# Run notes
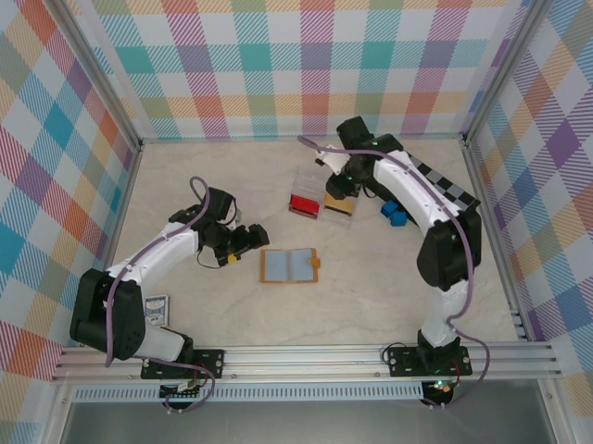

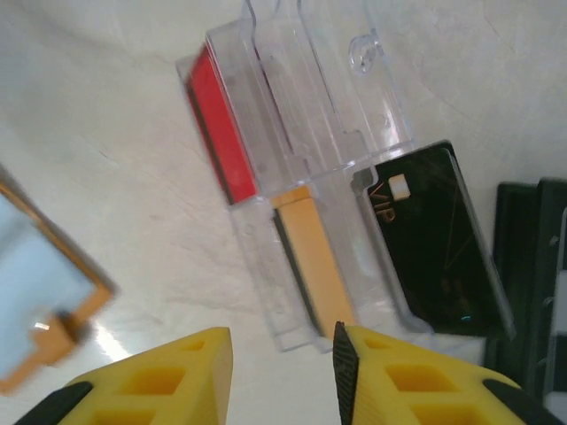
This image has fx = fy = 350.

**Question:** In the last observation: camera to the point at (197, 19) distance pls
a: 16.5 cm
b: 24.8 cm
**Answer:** b: 24.8 cm

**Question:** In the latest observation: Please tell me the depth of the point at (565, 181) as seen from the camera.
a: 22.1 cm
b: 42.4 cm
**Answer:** a: 22.1 cm

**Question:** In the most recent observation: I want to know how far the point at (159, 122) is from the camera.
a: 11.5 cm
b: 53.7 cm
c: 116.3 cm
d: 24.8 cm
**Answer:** d: 24.8 cm

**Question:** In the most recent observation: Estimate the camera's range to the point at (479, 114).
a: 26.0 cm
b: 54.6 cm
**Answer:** a: 26.0 cm

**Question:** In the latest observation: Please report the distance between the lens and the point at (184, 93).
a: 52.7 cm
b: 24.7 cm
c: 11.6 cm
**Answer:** b: 24.7 cm

